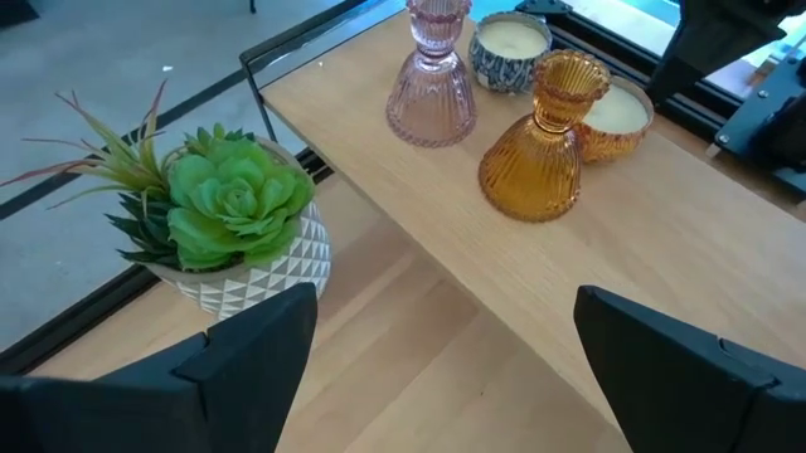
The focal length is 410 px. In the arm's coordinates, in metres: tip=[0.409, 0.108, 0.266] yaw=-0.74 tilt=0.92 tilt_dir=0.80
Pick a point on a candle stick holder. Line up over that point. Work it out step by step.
Candle stick holder: at (530, 165)
Where the gripper would land: (406, 430)
Offset right in the picture ≈ 0.069 m
Offset up in the picture ≈ 0.126 m
Picture right, in the arm's axes = (cos(yaw), sin(yaw)) = (cos(-0.74), sin(-0.74)) = (0.738, -0.674)
Picture up, in the arm's axes = (-sin(yaw), cos(yaw)) = (0.674, 0.738)
Move = offset right × picture right + offset up × picture up = 0.069 × (0.738, -0.674) + 0.126 × (0.674, 0.738) = (0.136, 0.046) m
New position = tip + move = (0.409, 0.108) + (0.136, 0.046) = (0.545, 0.154) m
Length of the move = √(0.136² + 0.046²) = 0.144 m
Lined up before moving (within 0.02 m)? 0.144 ≥ 0.02, so no
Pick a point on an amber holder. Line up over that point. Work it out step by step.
Amber holder: at (606, 145)
Where the gripper would land: (406, 430)
Offset right in the picture ≈ 0.124 m
Offset up in the picture ≈ 0.149 m
Picture right, in the arm's axes = (cos(yaw), sin(yaw)) = (cos(-0.74), sin(-0.74)) = (0.738, -0.674)
Picture up, in the arm's axes = (-sin(yaw), cos(yaw)) = (0.674, 0.738)
Move = offset right × picture right + offset up × picture up = 0.124 × (0.738, -0.674) + 0.149 × (0.674, 0.738) = (0.192, 0.026) m
New position = tip + move = (0.409, 0.108) + (0.192, 0.026) = (0.601, 0.134) m
Length of the move = √(0.192² + 0.026²) = 0.194 m
Lined up before moving (within 0.02 m)? 0.194 ≥ 0.02, so no
